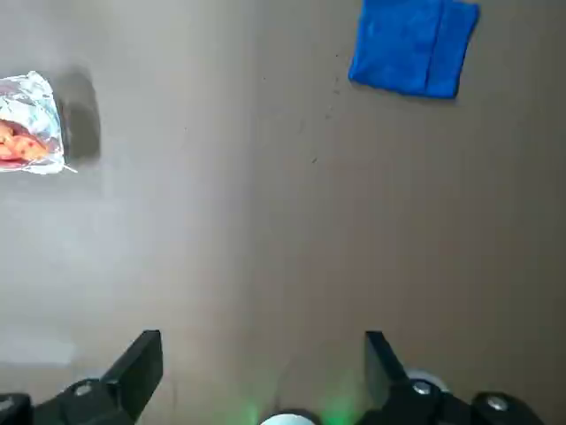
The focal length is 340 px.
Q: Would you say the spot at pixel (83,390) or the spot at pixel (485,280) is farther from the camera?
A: The spot at pixel (485,280).
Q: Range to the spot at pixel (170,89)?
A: Roughly 56.2cm.
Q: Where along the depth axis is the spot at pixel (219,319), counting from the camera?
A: Roughly 64.5cm.
